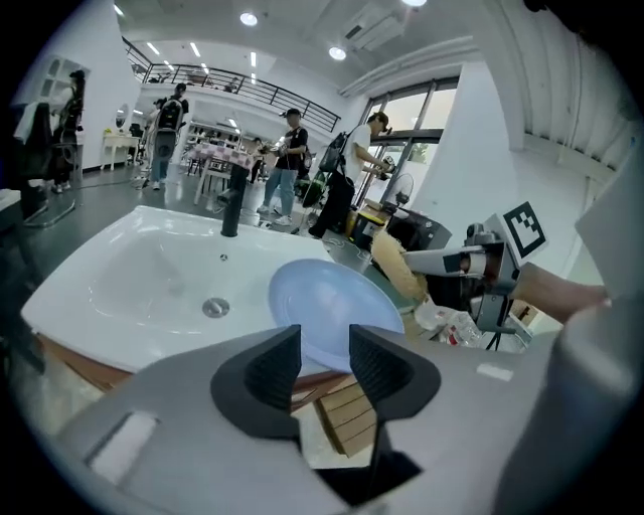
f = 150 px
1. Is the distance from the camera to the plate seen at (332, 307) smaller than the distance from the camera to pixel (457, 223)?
Yes
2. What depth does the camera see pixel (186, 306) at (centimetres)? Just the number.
25.0
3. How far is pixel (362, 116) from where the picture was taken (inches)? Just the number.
152.8
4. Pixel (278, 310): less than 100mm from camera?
No
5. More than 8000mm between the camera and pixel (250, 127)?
No
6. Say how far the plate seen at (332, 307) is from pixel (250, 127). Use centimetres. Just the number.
562.9
